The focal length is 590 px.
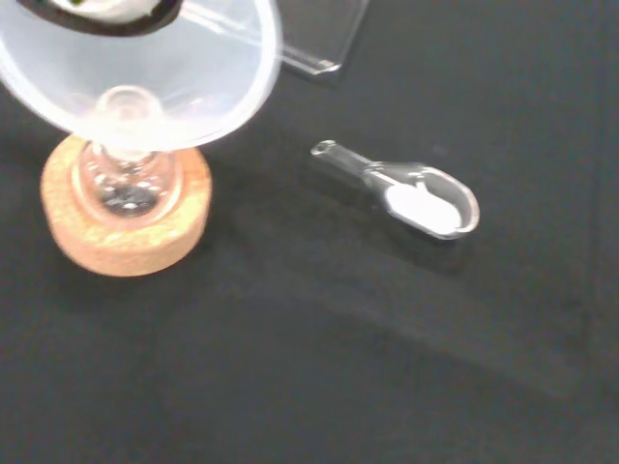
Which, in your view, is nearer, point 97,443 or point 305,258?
point 97,443

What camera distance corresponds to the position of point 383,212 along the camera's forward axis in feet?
1.19

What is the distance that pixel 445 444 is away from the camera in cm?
30.3

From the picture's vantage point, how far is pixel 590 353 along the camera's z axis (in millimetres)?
352

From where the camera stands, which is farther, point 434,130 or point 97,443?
point 434,130

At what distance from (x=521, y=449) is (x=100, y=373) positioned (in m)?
0.22

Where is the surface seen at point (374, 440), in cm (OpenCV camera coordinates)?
(3.1, 10.3, 29.4)

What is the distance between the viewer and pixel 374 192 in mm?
366

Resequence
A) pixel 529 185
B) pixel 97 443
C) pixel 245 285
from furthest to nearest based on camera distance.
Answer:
pixel 529 185 > pixel 245 285 > pixel 97 443

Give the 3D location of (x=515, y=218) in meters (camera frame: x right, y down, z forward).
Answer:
(0.131, -0.009, 0.385)

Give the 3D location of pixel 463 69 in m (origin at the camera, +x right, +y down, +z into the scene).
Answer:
(0.112, -0.122, 0.442)

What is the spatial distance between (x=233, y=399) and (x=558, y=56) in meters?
0.38

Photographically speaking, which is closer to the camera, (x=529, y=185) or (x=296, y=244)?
(x=296, y=244)

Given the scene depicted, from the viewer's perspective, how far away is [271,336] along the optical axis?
30.6 centimetres

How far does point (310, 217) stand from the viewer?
347mm

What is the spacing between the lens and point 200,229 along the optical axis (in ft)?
1.02

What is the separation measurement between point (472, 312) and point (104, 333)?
0.660 feet

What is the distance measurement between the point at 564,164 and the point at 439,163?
98 millimetres

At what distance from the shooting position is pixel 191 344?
11.57 inches

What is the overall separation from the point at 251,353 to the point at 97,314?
0.08 meters

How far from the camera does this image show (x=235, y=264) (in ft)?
1.05

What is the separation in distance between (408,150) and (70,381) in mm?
244

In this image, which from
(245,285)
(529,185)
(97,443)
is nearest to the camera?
(97,443)
